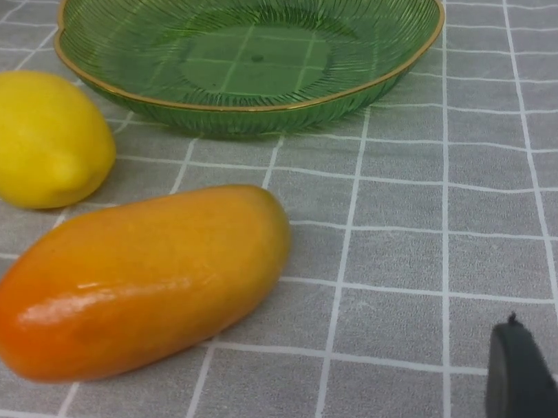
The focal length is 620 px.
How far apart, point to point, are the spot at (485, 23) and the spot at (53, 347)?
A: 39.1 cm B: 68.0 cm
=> A
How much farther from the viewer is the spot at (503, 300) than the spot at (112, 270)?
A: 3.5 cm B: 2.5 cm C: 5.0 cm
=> C
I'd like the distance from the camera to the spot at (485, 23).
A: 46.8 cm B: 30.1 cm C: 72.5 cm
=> A
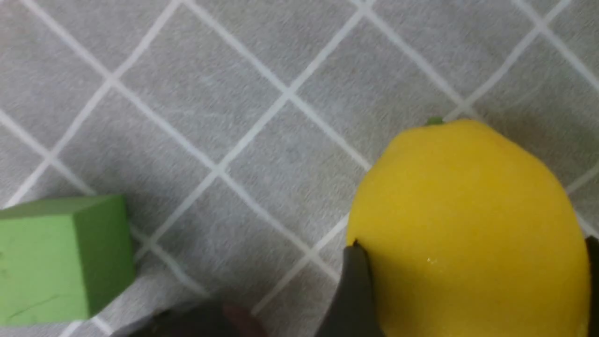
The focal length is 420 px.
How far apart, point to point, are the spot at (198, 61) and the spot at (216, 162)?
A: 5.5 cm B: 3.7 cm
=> B
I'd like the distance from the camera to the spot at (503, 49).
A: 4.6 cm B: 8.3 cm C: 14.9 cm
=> C
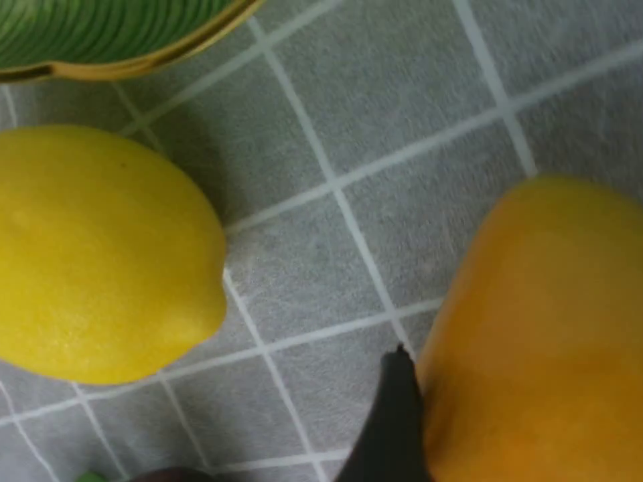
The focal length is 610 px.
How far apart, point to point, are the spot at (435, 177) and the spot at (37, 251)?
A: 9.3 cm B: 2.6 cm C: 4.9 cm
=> A
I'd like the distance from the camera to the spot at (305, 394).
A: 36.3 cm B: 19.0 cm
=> B
